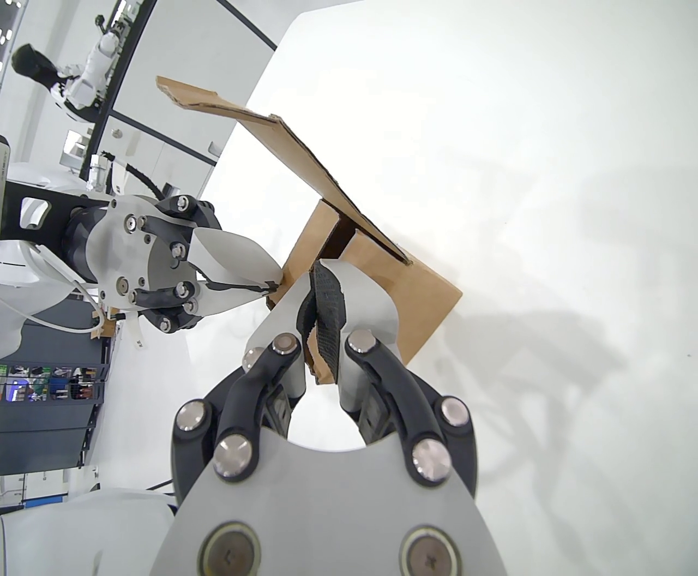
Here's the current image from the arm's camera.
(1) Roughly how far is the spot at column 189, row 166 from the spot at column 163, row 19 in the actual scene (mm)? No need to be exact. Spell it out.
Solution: Three hundred forty millimetres.
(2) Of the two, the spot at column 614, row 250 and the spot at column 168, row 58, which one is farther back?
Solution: The spot at column 168, row 58.
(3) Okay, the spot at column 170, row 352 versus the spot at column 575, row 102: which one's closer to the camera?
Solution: The spot at column 575, row 102.
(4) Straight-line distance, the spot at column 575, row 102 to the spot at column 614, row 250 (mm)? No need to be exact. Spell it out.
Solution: Ninety-five millimetres.
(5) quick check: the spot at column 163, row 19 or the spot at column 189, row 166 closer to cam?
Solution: The spot at column 163, row 19.
